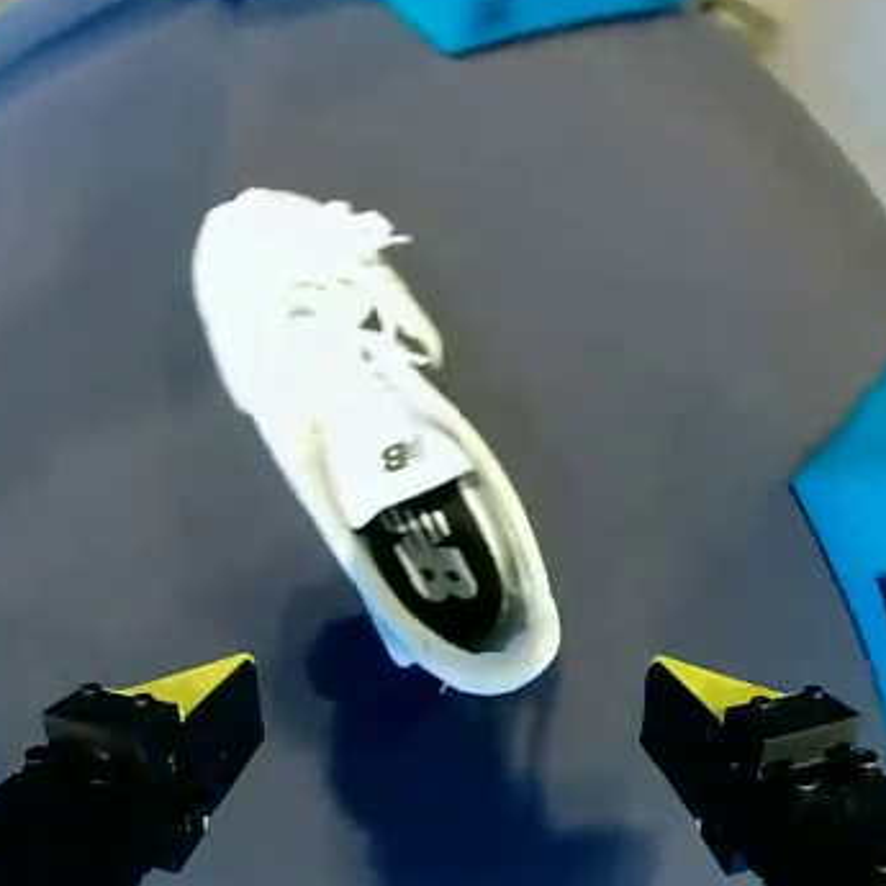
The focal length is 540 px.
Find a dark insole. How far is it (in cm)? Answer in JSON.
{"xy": [427, 543], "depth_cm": 26.1}
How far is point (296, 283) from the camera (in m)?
0.23
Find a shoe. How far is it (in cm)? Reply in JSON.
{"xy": [324, 345], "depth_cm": 21.8}
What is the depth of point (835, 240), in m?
0.36
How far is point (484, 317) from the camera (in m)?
0.32
